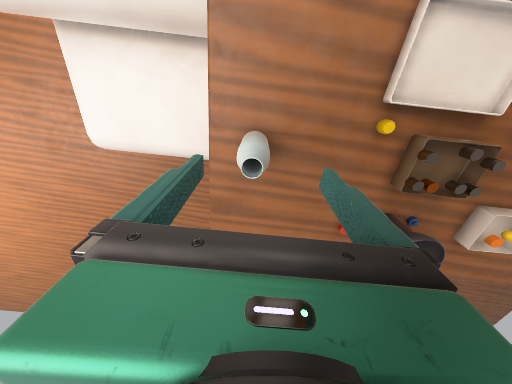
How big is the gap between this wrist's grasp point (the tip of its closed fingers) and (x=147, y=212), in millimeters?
128

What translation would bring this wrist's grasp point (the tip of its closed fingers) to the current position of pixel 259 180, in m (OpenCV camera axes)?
(0.002, -0.011, 0.332)

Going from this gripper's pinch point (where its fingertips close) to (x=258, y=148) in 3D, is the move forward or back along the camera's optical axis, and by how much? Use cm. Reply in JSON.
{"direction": "forward", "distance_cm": 14.6}

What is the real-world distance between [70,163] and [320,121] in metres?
1.750

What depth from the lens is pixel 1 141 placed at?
130.0 cm

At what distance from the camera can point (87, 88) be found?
690 mm

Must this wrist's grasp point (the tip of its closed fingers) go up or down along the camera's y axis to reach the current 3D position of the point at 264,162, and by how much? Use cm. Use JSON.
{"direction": "up", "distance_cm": 3.3}

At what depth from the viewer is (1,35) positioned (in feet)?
3.371

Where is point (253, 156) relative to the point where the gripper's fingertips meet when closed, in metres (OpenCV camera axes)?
(-0.012, -0.039, 0.119)

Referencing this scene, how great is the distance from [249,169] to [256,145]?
7.1 centimetres

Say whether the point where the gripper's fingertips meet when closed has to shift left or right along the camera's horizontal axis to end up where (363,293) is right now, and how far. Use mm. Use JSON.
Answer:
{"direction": "right", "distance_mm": 26}

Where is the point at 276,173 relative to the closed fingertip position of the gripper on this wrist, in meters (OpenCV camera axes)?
(0.050, -0.030, 0.320)

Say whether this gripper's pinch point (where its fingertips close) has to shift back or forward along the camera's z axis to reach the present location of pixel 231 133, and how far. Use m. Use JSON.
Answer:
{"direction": "forward", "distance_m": 0.273}

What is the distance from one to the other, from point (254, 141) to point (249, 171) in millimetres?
65

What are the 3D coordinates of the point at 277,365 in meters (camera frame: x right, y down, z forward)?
(0.004, 0.034, 0.037)

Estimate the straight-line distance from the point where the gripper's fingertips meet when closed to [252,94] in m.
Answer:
0.309

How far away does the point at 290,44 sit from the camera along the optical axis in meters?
0.393

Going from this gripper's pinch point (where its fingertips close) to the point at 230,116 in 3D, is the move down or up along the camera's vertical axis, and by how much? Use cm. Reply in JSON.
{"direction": "up", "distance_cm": 16.2}

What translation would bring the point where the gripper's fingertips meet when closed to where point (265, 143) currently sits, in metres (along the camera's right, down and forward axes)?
(0.012, -0.079, 0.185)

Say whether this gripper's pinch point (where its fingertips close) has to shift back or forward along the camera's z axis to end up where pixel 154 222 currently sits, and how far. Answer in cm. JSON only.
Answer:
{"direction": "back", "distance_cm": 9.9}
